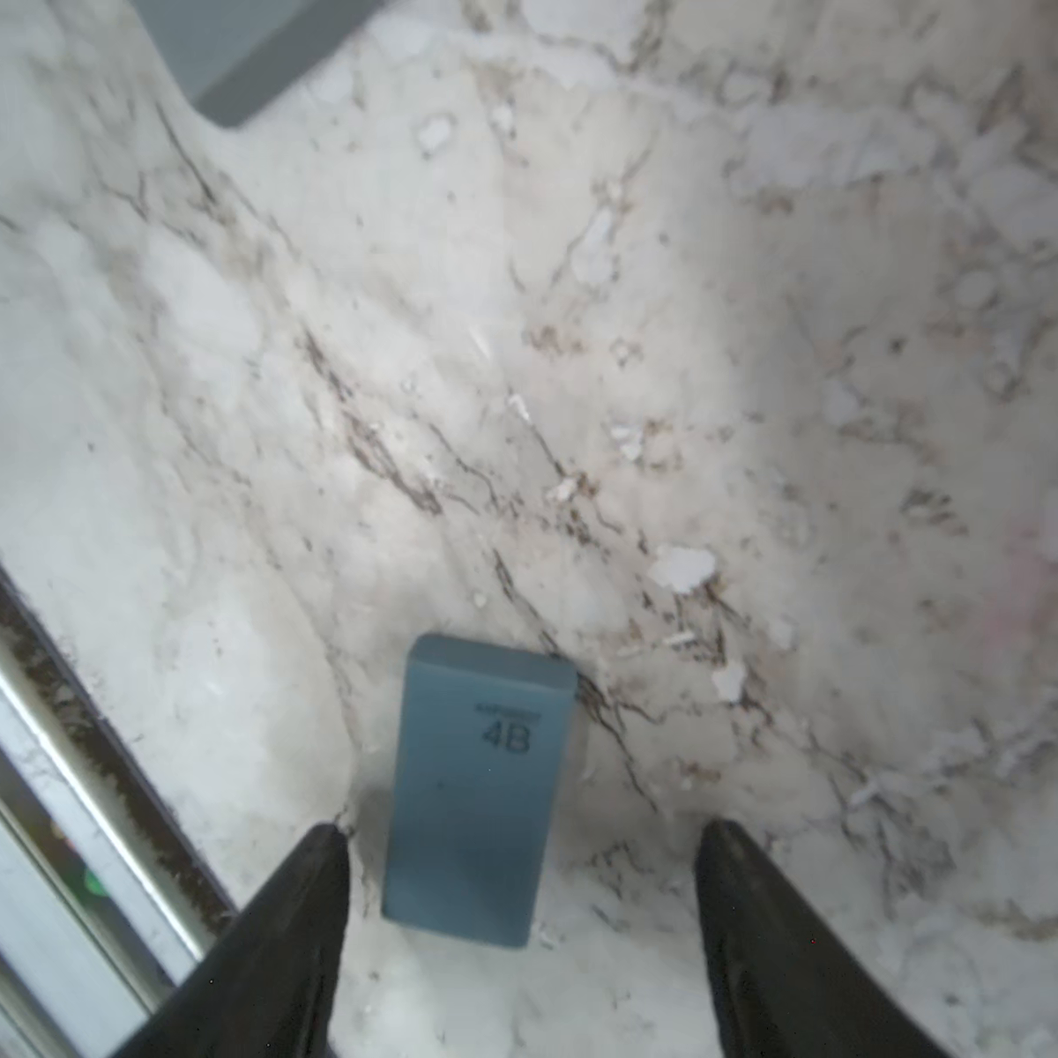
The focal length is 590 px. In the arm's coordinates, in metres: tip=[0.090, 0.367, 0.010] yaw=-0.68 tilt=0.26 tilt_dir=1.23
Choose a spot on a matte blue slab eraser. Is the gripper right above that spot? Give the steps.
Matte blue slab eraser: at (483, 762)
Spot straight below the gripper: (510, 863)
Error right in the picture ≈ -0.004 m
Error up in the picture ≈ 0.020 m
Picture right, in the arm's axes = (cos(yaw), sin(yaw)) = (cos(-0.68), sin(-0.68)) = (0.778, -0.629)
Picture up, in the arm's axes = (-sin(yaw), cos(yaw)) = (0.629, 0.778)
Move = error right × picture right + error up × picture up = -0.004 × (0.778, -0.629) + 0.020 × (0.629, 0.778) = (0.009, 0.018) m
Target = tip + move = (0.090, 0.367) + (0.009, 0.018) = (0.099, 0.385) m
Length of the move = √(0.009² + 0.018²) = 0.02012 m
Lined up (within 0.02 m)? 0.02012 ≥ 0.02, so no
